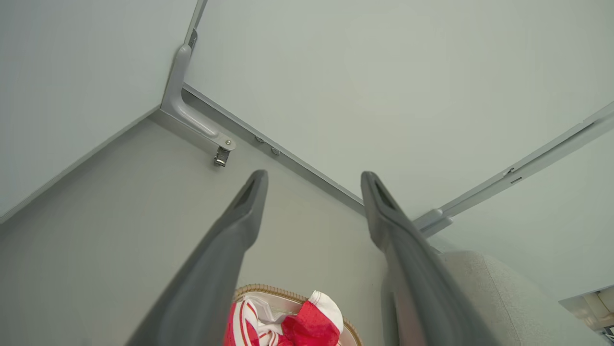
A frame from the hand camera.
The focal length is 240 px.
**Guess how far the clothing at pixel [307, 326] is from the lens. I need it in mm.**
About 396 mm from the camera.

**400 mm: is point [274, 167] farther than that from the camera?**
Yes

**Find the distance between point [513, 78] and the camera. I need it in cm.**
Somewhere near 55 cm.

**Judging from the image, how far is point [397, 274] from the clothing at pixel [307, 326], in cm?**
That's roughly 41 cm.

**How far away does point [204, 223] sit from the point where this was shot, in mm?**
It's 553 mm away.

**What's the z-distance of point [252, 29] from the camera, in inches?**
Estimated at 22 in.

